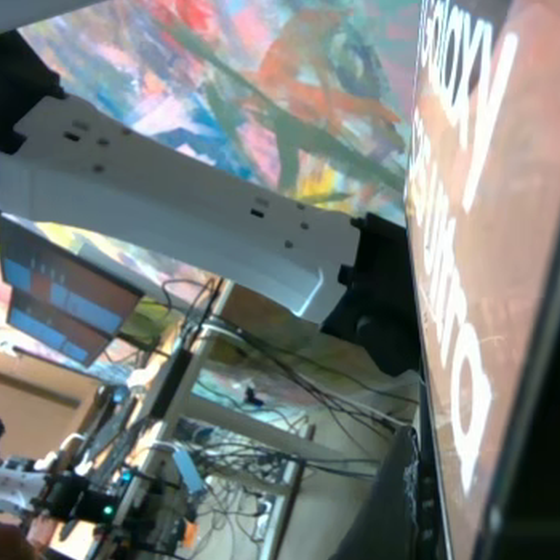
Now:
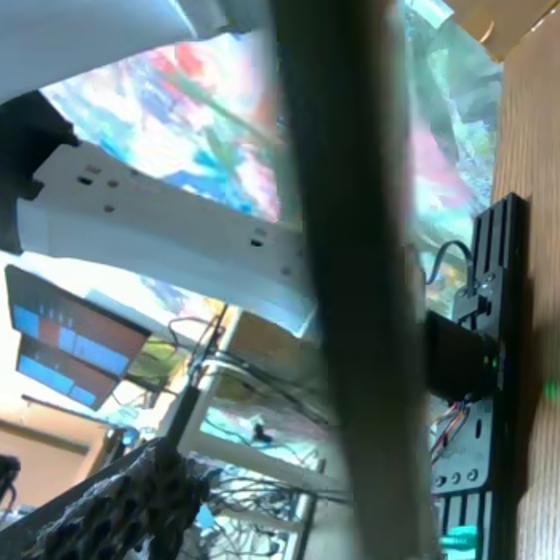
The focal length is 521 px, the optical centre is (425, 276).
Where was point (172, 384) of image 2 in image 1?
[164, 345]
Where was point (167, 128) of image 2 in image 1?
[165, 84]
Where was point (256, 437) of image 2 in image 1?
[247, 400]
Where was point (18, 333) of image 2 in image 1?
[9, 286]
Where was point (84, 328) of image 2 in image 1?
[75, 285]
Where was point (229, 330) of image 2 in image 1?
[223, 294]
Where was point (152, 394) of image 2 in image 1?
[144, 353]
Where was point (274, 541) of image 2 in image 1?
[261, 502]
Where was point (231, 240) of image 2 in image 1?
[230, 209]
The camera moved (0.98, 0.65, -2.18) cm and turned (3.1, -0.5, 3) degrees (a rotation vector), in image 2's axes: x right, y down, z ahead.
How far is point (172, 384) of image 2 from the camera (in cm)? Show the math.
Same point in image 1: (164, 345)
Lens distortion: small
Without the rotation = (164, 345) rotated by (-3.1, 0.5, -3) degrees = (172, 387)
Disparity in y = 387 − 384 = 3 px, too small to triangulate
Depth by eye ≈ 209.6 cm
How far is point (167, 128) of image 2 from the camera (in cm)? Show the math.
Same point in image 1: (165, 84)
Lens distortion: small
Without the rotation = (165, 84) rotated by (-3.1, 0.5, -3) degrees = (166, 129)
Disparity in x = 166 − 167 = -1 px, too small to triangulate
Depth by eye ≈ 105.6 cm
